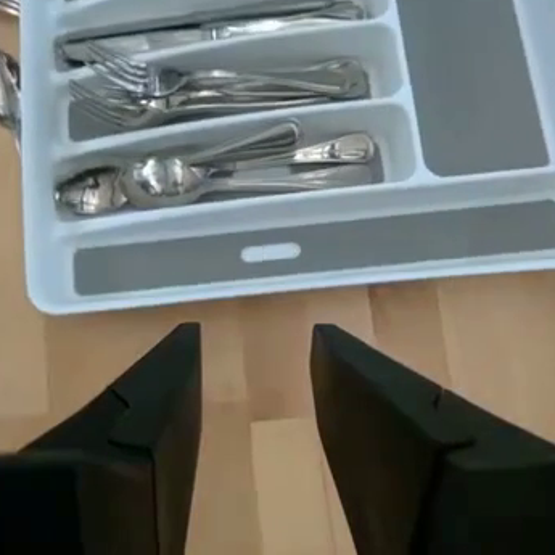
- Camera distance of the tray at (322, 266)? Report lengths in inches. Format: JSON
- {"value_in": 14.7}
- which way to nudge the arm for the tray at (322, 266), left or right
Format: JSON
- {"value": "right"}
